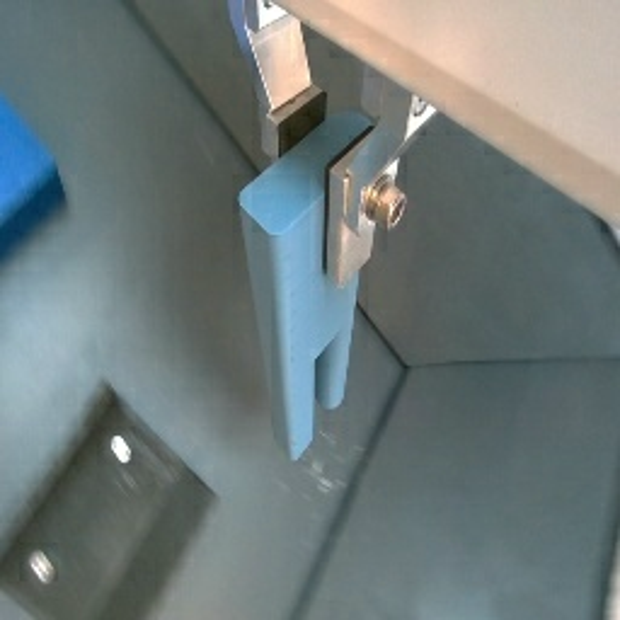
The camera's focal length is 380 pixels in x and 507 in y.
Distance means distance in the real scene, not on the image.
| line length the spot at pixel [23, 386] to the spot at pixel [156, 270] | 12.1 centimetres |
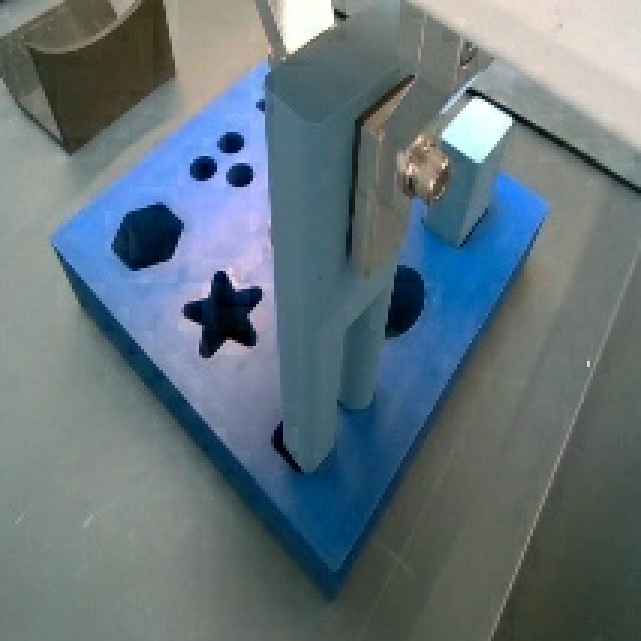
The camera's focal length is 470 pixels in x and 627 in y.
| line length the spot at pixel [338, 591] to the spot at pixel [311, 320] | 14.1 centimetres |
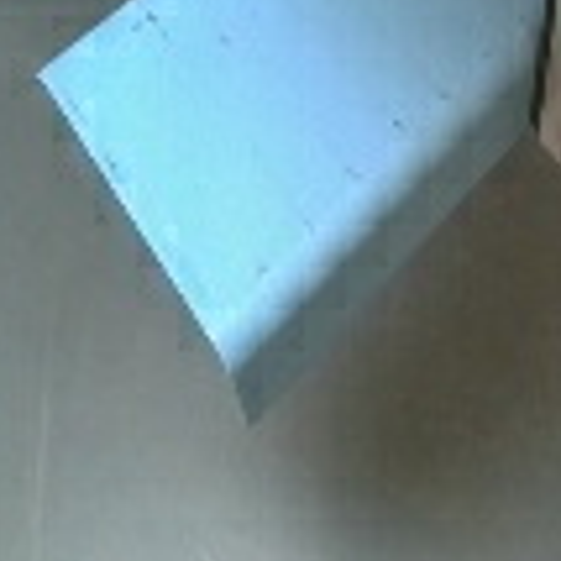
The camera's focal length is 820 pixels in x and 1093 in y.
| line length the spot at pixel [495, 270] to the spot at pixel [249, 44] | 12.7 centimetres |
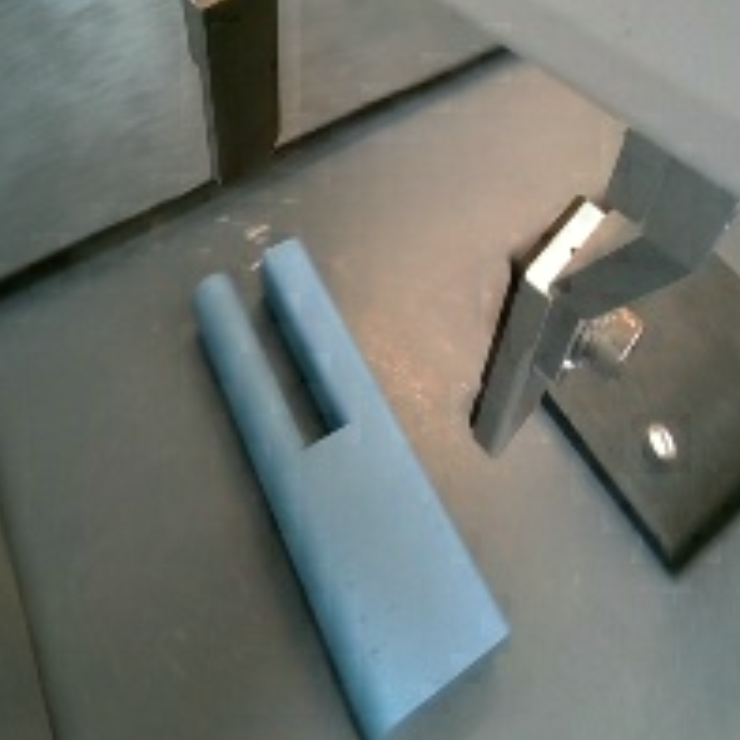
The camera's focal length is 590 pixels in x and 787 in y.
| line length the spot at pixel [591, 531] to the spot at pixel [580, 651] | 3.7 centimetres |
